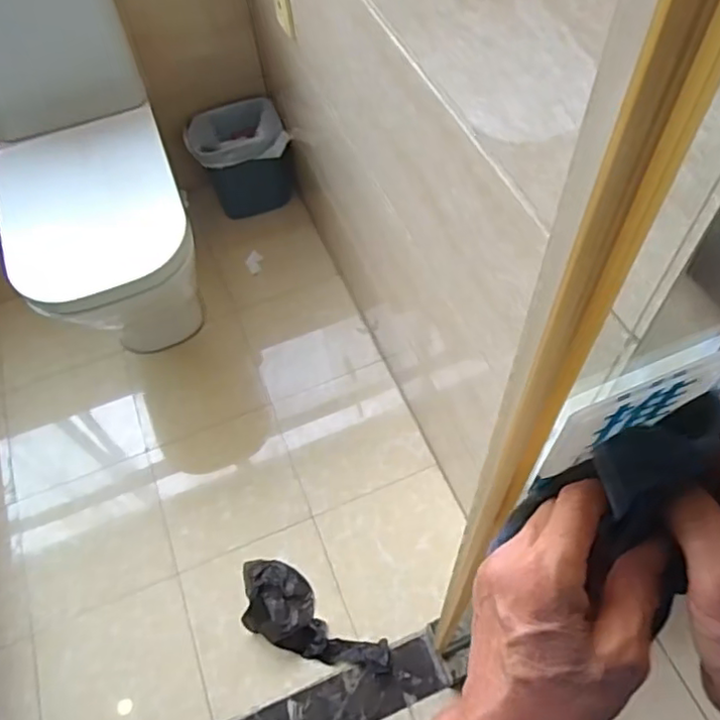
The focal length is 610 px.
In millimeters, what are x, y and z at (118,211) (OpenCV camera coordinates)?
(-481, -296, 1228)

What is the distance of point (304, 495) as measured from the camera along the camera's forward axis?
136.3cm

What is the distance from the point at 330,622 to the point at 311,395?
52.2 centimetres

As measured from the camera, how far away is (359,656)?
117.8 cm

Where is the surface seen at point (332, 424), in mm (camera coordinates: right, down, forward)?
(-67, 155, 1493)

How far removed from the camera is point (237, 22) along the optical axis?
1569mm

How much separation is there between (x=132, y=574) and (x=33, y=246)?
692 mm

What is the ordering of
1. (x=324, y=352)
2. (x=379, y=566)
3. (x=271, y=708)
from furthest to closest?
(x=324, y=352) > (x=379, y=566) > (x=271, y=708)

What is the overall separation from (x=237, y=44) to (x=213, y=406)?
94.1 centimetres

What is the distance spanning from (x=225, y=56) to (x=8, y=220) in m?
0.762

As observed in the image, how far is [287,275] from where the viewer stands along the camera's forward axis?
1.649m

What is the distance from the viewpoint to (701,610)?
0.823 feet

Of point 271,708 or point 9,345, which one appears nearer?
point 271,708

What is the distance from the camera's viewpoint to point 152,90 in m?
1.522

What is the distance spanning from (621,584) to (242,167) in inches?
57.32

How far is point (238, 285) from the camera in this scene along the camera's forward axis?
166.3 cm

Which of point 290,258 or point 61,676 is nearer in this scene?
point 61,676

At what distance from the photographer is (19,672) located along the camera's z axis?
1205mm

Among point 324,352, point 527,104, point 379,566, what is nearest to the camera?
point 527,104

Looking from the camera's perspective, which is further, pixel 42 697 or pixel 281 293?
pixel 281 293

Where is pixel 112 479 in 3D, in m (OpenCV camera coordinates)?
(-0.634, 0.306, 1.584)

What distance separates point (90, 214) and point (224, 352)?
463 mm

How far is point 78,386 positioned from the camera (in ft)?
5.091
